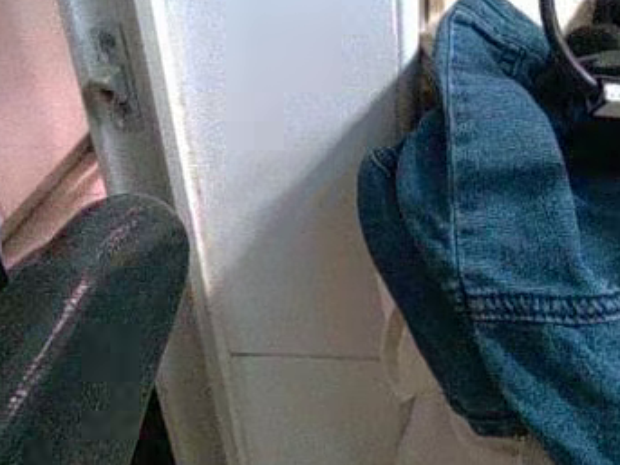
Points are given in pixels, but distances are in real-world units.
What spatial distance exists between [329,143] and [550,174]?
14.4 cm

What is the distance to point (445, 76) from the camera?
32.7 cm

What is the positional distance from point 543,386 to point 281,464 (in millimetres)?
314

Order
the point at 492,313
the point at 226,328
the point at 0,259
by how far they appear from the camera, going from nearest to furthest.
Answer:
the point at 492,313 < the point at 0,259 < the point at 226,328

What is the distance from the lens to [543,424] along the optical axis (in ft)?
0.86

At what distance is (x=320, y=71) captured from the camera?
37.0 cm

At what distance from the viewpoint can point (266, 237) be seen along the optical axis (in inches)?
16.94

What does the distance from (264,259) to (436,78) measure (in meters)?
0.16

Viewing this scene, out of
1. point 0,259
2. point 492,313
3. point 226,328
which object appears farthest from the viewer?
point 226,328

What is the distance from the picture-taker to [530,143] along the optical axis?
0.943ft

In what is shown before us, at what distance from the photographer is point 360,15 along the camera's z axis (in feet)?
1.15

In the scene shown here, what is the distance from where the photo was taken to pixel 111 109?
0.38 m

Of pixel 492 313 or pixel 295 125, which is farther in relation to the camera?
pixel 295 125

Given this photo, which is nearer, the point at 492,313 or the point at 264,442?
the point at 492,313

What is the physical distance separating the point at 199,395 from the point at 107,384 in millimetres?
435

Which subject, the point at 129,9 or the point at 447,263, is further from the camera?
the point at 129,9

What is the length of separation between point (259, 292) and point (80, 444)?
1.250 ft

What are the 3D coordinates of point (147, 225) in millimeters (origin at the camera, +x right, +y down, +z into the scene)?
(-20, -1, 91)

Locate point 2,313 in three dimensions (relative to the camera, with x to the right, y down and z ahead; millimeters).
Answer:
(-28, 7, 70)

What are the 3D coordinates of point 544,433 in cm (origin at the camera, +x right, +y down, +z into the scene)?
(8.4, 7.1, 26.3)

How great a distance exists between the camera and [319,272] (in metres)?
0.44

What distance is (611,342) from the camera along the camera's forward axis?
0.839 feet
